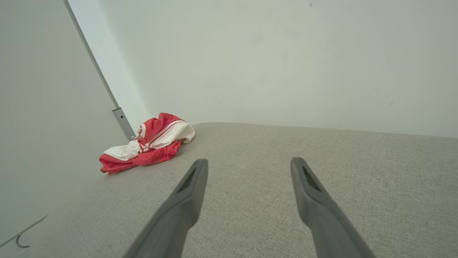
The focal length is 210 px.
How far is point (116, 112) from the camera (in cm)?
102.5
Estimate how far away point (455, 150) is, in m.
0.279
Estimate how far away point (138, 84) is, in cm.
105.4
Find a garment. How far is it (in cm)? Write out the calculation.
Location: (165, 131)
Edges: (111, 174), (184, 121)
Apparent size = √((184 − 111)² + (174 − 121)²) = 90 px
Actual size ≈ 20.0 cm
Distance from the camera = focal length × actual size ÷ apparent size = 210 × 20.0 ÷ 90 = 46.7 cm
